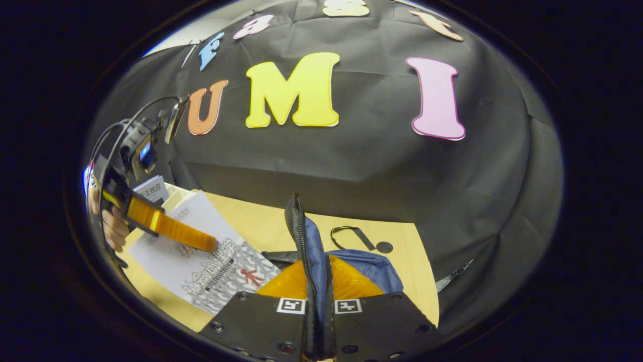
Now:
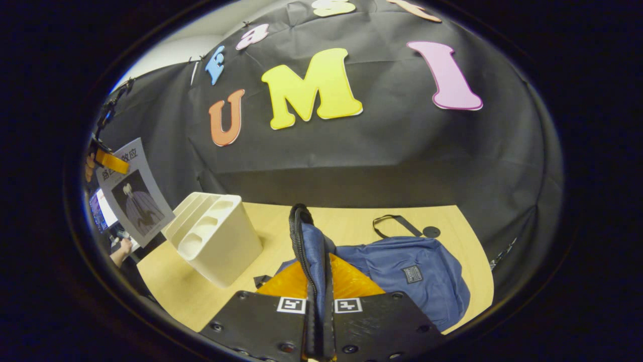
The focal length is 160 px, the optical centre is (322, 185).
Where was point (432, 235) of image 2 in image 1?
[384, 250]
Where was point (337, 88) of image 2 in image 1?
[318, 96]
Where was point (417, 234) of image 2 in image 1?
[370, 247]
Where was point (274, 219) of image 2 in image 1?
[239, 216]
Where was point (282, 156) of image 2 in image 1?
[252, 156]
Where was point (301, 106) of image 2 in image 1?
[278, 108]
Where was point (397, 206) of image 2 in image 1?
[356, 218]
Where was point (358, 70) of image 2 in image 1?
[345, 80]
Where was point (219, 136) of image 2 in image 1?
[195, 124]
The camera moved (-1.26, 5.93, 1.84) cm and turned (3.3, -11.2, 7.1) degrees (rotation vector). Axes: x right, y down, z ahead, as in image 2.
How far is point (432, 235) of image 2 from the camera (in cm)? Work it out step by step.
Match in image 1: (384, 250)
Lens distortion: too large to triangulate
Estimated depth ≈ 35.1 cm
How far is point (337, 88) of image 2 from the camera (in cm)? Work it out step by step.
Match in image 1: (318, 96)
Lens distortion: too large to triangulate
Estimated depth ≈ 40.7 cm
